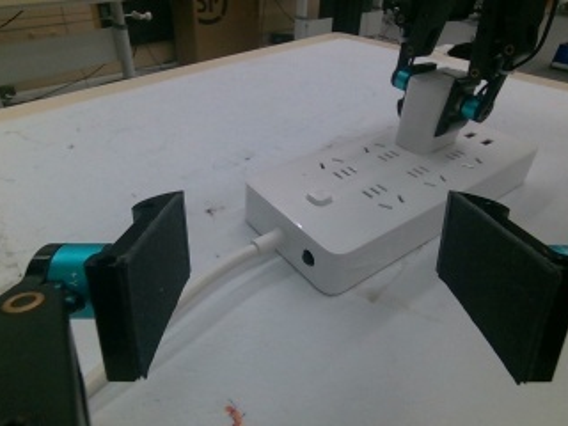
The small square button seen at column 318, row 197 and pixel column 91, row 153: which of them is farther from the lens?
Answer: Pixel column 91, row 153 is the farther one.
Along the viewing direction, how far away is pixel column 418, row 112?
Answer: 26.4 centimeters, roughly.
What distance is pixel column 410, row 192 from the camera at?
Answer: The depth is 23.4 centimeters.
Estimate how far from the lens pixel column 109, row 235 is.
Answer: Pixel column 109, row 235 sits about 23.5 centimeters away.
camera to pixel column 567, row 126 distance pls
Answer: Depth: 40.3 centimeters.
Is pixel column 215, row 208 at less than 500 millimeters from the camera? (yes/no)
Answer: yes
